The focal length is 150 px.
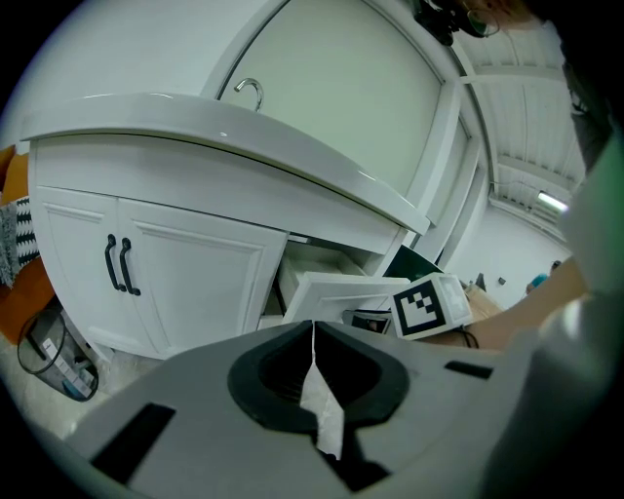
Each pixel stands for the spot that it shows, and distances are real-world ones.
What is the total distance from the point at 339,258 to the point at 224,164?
429mm

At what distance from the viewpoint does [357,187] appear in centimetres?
22.2

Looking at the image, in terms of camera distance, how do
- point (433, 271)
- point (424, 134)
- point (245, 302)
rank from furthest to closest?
point (424, 134)
point (433, 271)
point (245, 302)

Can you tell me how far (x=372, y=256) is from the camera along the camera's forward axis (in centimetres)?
43.1

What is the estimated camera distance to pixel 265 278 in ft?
0.943

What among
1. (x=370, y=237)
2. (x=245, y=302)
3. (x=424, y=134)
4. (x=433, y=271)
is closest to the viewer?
(x=245, y=302)

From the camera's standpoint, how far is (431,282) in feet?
0.449

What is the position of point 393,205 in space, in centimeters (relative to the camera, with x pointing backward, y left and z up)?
(-26.8, -16.6, 9.0)

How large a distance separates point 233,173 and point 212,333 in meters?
0.379

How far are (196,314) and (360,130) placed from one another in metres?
1.243

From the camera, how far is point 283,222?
24.6 cm

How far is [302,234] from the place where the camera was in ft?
0.900

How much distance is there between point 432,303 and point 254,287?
296 mm

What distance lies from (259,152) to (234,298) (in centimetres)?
27.7

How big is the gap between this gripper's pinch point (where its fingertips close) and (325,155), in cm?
19.5

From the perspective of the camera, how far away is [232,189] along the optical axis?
191mm

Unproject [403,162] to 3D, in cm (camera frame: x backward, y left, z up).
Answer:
(-104.2, -79.5, 75.9)

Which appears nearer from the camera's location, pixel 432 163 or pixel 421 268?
pixel 421 268

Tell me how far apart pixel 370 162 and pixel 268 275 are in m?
1.097

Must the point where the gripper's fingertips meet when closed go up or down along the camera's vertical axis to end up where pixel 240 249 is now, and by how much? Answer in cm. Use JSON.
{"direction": "up", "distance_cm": 5.5}

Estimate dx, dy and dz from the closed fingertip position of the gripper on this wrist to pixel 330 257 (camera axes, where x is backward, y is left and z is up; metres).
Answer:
(-0.382, -0.056, 0.026)

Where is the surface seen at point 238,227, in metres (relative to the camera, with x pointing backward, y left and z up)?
(-0.220, 0.116, 0.036)

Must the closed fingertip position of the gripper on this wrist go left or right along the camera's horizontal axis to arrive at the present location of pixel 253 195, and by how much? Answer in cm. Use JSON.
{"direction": "left", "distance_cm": 9.4}

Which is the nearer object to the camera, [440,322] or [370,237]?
[440,322]

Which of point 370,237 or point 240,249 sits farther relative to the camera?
point 370,237

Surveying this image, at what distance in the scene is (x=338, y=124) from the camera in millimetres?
748

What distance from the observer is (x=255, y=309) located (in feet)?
1.044
